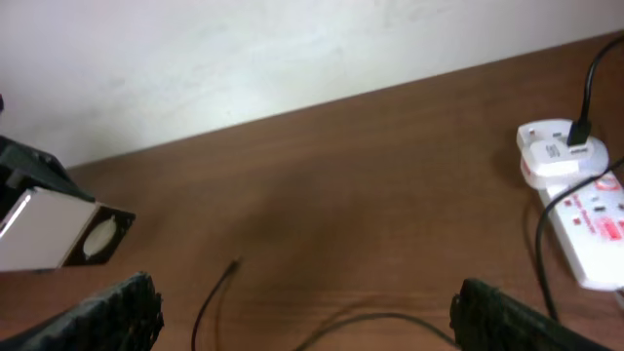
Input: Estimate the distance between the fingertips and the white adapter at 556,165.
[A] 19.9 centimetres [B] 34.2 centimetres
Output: [B]
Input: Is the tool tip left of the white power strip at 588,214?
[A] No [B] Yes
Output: [B]
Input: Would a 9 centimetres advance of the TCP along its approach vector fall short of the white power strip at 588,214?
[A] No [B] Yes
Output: [B]
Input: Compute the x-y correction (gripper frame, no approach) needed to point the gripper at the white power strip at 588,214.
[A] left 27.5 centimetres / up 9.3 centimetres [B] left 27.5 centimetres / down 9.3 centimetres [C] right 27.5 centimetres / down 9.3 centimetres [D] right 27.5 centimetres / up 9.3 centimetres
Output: [C]
